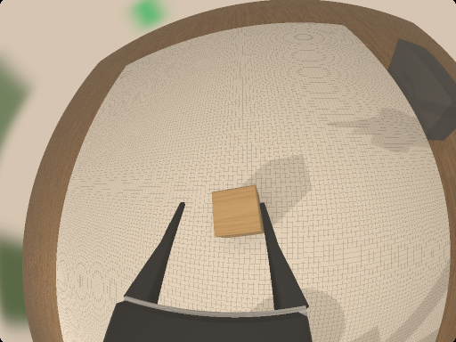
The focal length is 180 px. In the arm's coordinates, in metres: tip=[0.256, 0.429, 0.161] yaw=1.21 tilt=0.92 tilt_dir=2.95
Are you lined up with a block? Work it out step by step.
Block: at (237, 212)
Spot straight below the gripper: (238, 217)
Offset right in the picture ≈ -0.002 m
Offset up in the picture ≈ 0.007 m
Picture right, in the arm's axes = (cos(yaw), sin(yaw)) = (cos(1.21), sin(1.21)) = (0.353, 0.936)
Picture up, in the arm's axes = (-sin(yaw), cos(yaw)) = (-0.936, 0.353)
Move = offset right × picture right + offset up × picture up = -0.002 × (0.353, 0.936) + 0.007 × (-0.936, 0.353) = (-0.007, 0.001) m
New position = tip + move = (0.256, 0.429) + (-0.007, 0.001) = (0.249, 0.430) m
Length of the move = √((-0.007)² + 0.001²) = 0.007 m
Lined up (within 0.02 m)? 0.007 < 0.02, so yes
